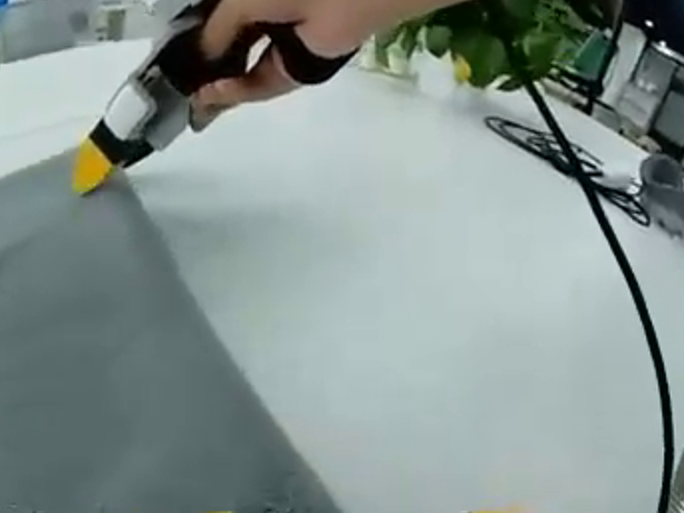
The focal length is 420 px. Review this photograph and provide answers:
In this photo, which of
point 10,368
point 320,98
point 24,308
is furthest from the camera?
point 320,98

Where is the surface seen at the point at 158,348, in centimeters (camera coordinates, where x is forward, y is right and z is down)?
(17.1, -8.1, 3.8)

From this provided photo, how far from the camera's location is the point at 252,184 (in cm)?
30.7

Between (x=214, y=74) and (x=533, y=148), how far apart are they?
0.540 metres

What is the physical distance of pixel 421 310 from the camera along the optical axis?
228 millimetres

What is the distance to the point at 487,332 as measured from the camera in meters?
0.226

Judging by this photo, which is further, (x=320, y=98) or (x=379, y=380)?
(x=320, y=98)

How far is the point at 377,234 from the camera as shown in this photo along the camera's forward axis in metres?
0.283

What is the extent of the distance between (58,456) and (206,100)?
18.6cm

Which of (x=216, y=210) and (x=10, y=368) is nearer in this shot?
(x=10, y=368)

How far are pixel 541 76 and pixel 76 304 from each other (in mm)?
722

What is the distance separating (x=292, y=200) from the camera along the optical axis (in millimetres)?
298

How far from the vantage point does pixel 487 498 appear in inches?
5.59

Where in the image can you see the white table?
(403, 278)

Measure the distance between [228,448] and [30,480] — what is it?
81mm

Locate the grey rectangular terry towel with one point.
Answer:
[4,400]

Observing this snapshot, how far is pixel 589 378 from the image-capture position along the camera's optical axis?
0.701 ft

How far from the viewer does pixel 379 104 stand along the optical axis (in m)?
0.587

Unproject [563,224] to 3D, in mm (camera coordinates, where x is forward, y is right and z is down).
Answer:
(391, 224, -40)
